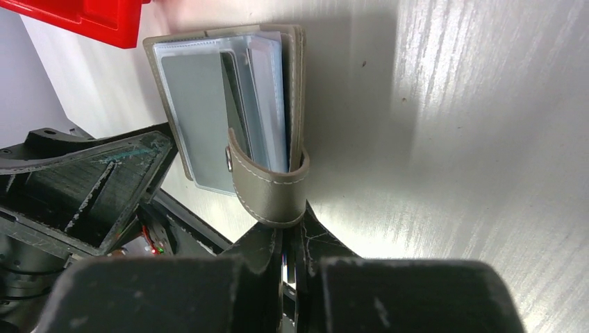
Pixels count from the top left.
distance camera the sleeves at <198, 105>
17.8cm.
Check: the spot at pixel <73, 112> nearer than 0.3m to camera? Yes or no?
No.
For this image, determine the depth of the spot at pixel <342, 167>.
14.6cm.
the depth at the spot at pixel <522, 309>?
11.3cm.
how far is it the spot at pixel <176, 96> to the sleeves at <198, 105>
1.9cm.
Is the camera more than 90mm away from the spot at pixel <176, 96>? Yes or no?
Yes.
